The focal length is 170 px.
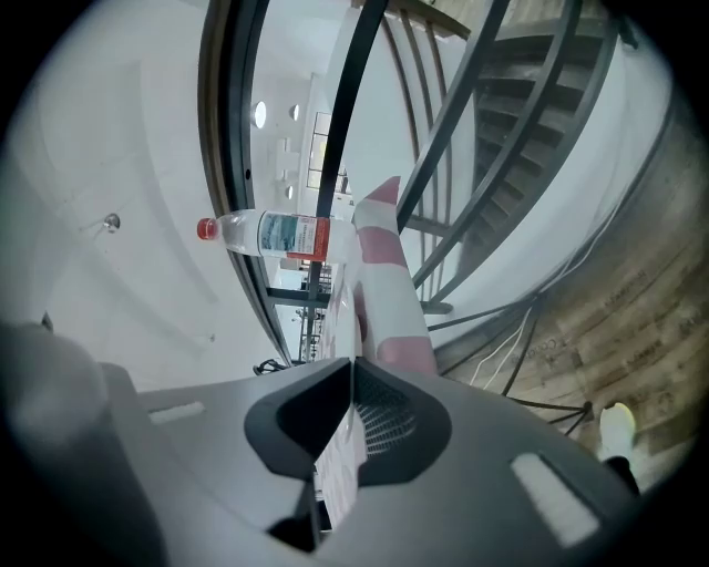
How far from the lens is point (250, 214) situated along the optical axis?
0.21 m

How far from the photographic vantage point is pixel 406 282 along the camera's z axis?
17.5 cm

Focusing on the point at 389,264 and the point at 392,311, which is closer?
the point at 392,311

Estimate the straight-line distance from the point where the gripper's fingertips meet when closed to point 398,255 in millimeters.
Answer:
139

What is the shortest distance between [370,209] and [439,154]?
199mm

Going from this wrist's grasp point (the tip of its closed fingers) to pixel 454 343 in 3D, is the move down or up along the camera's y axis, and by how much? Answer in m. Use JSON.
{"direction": "down", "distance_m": 0.330}

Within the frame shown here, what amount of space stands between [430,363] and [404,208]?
0.34m

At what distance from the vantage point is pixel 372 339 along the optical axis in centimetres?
14.5

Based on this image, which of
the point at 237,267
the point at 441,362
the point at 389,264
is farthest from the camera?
the point at 441,362

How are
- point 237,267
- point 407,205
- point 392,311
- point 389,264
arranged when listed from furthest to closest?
point 237,267
point 407,205
point 389,264
point 392,311

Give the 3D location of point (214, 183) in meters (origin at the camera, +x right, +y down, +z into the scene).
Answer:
(-0.283, -0.194, 0.248)

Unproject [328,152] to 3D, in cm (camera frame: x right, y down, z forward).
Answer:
(-5.0, -23.3, 26.0)

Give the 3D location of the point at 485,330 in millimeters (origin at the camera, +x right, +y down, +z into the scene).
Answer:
(656, 254, 710)

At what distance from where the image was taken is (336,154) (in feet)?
0.87

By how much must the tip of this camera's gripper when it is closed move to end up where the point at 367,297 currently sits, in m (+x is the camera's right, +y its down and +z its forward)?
(0.018, -0.036, 0.059)

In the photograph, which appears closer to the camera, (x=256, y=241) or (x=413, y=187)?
(x=256, y=241)

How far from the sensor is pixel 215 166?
22.4 cm

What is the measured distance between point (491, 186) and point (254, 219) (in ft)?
1.66

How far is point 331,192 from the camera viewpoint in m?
0.33

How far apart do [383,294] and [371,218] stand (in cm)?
13.3

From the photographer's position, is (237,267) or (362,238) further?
(237,267)

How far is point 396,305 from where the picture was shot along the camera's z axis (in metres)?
0.15

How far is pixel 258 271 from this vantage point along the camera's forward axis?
0.49m

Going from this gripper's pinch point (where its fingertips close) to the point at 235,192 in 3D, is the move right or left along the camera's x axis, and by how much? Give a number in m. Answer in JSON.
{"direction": "left", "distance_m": 0.241}

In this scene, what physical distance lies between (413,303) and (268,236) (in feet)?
0.67

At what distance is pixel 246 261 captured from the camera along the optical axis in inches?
17.28

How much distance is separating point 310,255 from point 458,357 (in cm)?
104.0
